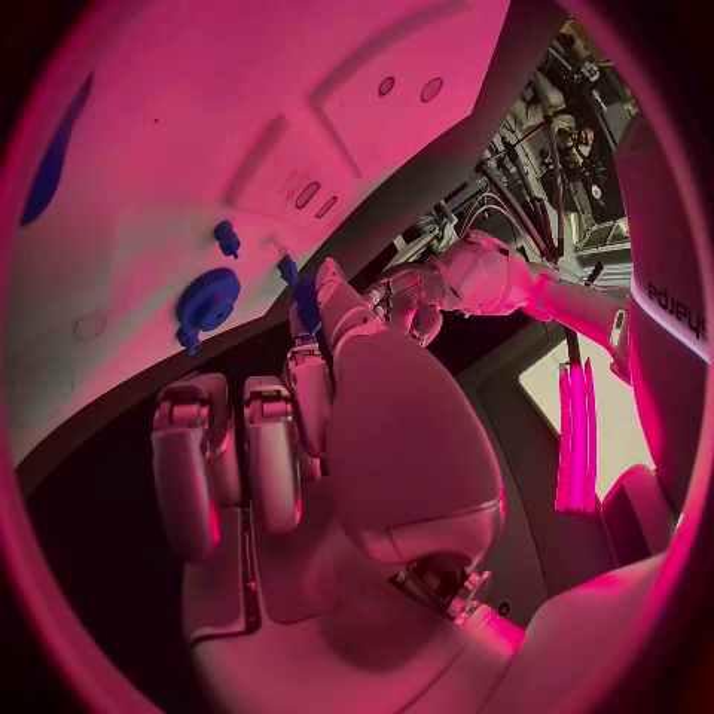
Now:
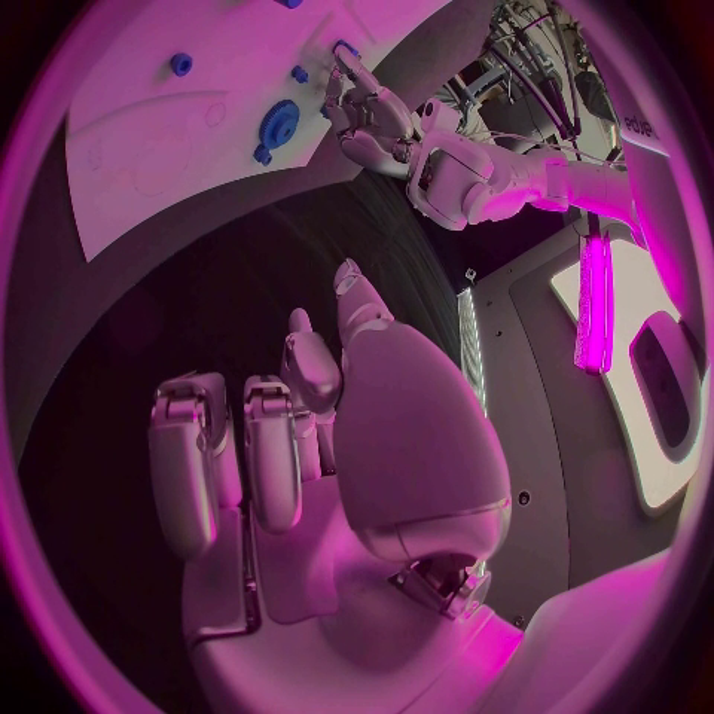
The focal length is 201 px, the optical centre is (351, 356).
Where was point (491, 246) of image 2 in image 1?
[459, 348]
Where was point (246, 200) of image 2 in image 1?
[180, 366]
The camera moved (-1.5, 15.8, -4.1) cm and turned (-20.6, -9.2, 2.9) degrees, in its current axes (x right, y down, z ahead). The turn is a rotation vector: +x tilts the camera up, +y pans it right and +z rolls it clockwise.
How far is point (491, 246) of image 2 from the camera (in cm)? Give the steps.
In image 1: (459, 348)
Lens distortion: too large to triangulate
Depth ≈ 217.0 cm
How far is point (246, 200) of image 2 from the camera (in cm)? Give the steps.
In image 1: (180, 366)
Lens distortion: too large to triangulate
Depth ≈ 28.2 cm
